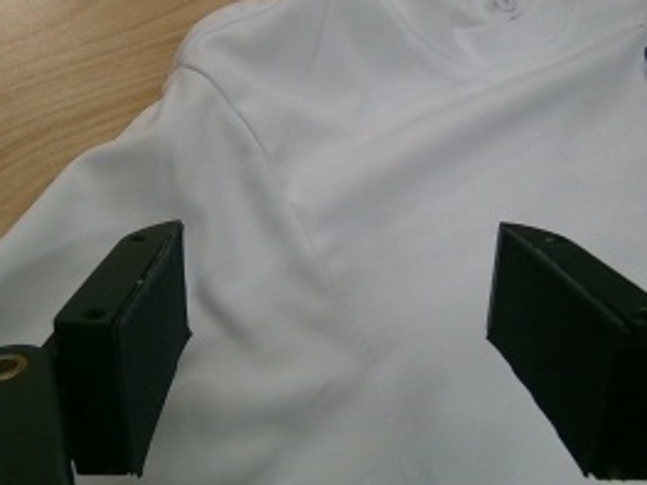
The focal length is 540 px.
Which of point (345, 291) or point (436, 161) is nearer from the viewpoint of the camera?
point (345, 291)

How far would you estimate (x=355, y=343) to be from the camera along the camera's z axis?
12.6cm

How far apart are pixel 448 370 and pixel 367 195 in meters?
0.05

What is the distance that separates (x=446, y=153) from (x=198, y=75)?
3.05 inches

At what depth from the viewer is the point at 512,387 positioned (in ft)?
0.44

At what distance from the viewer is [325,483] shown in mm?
110

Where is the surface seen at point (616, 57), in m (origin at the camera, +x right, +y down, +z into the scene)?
(0.119, -0.075, 0.221)

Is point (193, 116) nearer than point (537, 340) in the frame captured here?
No

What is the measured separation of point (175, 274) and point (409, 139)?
97 millimetres

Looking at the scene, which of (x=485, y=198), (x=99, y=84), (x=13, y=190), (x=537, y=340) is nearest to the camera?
(x=537, y=340)

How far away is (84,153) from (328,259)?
0.06 metres

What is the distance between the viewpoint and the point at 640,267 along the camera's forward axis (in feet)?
0.56

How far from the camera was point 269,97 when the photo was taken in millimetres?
152

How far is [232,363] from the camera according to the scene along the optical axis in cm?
11.5

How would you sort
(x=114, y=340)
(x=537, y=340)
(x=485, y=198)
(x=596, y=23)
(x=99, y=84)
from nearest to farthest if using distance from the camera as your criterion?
1. (x=114, y=340)
2. (x=537, y=340)
3. (x=99, y=84)
4. (x=485, y=198)
5. (x=596, y=23)

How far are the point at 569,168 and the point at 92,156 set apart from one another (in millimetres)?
148

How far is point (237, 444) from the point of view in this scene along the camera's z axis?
0.11 m

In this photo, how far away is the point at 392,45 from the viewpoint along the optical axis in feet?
0.60

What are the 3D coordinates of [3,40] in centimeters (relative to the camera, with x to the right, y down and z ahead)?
(-8.4, -5.3, 13.3)

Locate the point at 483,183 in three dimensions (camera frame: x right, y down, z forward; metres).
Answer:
(0.048, -0.018, 0.164)

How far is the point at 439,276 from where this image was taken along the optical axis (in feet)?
0.47

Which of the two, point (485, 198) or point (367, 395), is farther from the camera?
point (485, 198)

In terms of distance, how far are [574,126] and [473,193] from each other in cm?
6.0
